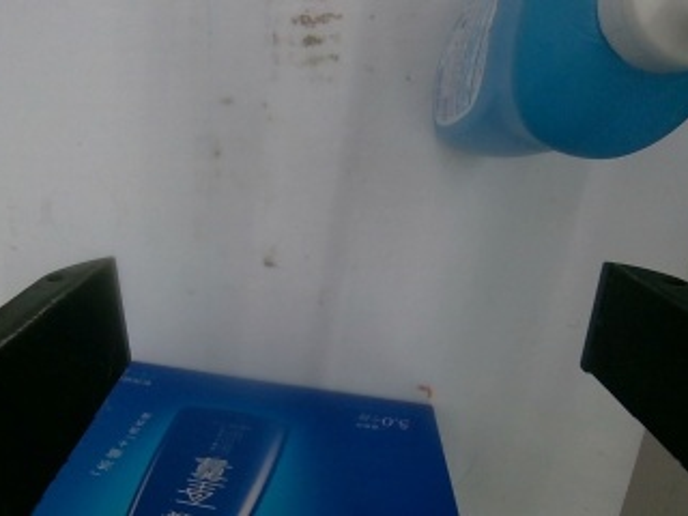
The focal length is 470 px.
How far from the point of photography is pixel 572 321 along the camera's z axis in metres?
0.30

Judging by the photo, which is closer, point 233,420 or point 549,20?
point 549,20

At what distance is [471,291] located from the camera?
0.30 metres

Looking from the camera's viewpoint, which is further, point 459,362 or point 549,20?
point 459,362

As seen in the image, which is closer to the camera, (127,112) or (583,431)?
(127,112)

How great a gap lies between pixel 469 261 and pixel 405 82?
11.4cm

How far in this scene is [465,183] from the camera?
285mm

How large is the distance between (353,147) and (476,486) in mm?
253

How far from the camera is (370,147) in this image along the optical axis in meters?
0.28

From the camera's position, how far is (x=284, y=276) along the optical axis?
0.995 ft

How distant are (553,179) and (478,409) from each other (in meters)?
0.16

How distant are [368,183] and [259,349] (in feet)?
0.44

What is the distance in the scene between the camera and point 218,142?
0.28 meters

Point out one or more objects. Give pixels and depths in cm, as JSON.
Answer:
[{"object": "box", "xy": [282, 452], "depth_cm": 25.2}, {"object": "bottle", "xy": [581, 87], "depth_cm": 11.4}]

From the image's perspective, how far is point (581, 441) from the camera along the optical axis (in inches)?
12.87

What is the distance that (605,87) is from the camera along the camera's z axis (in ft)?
0.37

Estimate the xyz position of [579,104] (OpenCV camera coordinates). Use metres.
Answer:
(0.057, -0.037, 0.118)

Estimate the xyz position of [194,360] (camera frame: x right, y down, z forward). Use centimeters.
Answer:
(-10.6, 7.2, 32.2)
